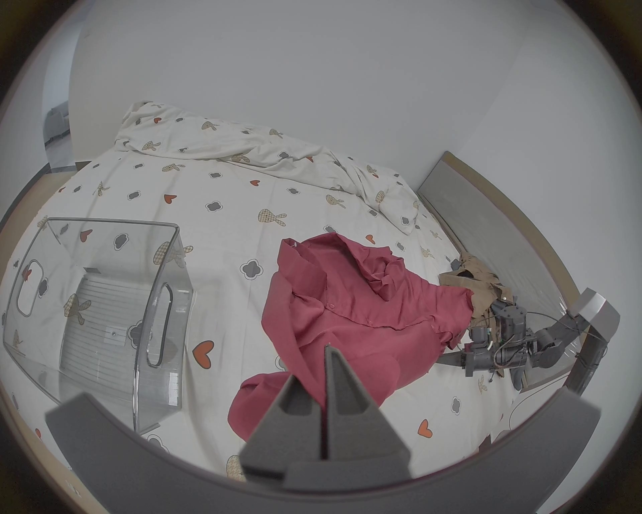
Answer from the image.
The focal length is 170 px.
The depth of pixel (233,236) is 38.0 centimetres.
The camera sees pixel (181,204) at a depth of 37.7 centimetres.
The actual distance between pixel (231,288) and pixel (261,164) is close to 50.8 centimetres.
